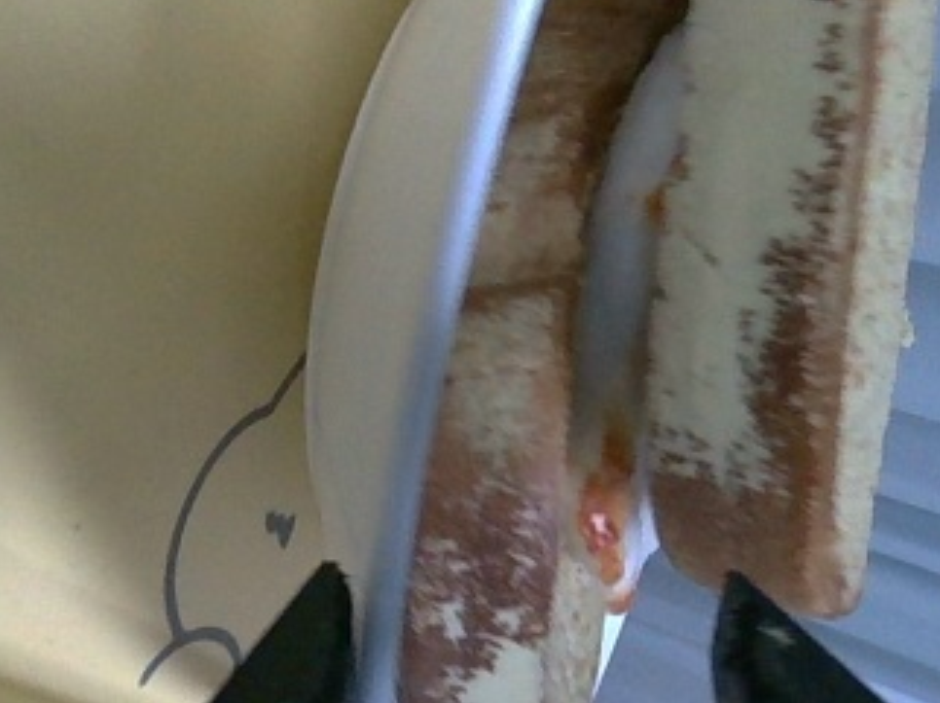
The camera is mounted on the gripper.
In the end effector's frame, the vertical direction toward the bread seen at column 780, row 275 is up.
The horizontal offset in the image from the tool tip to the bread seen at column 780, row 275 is 0.021 meters right.
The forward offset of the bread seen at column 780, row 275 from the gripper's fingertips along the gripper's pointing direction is 0.012 meters.
